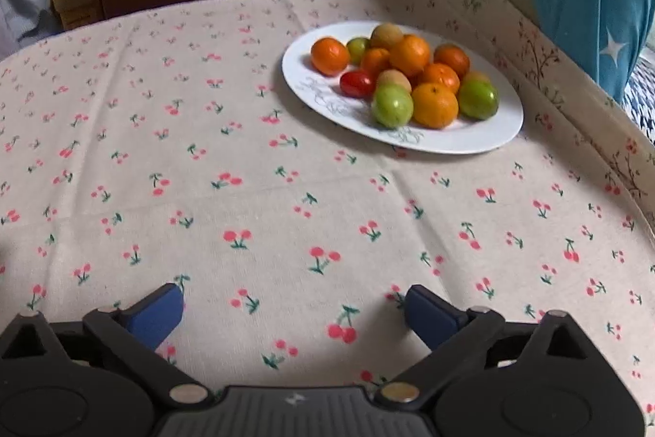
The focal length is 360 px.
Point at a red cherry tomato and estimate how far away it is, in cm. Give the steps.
Location: (359, 84)
Edge pixels: (339, 84), (375, 84)
Size in pixels = 375 - 339 = 36 px
Actual size: about 2.6 cm
Depth = focal length * actual size / size in pixels = 360 * 2.6 / 36 = 26.0 cm
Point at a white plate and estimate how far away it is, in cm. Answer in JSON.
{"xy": [318, 91], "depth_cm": 24.8}
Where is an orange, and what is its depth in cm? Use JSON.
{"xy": [436, 106], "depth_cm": 21.9}
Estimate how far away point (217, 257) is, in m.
0.172
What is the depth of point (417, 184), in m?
0.204
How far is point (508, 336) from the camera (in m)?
0.079
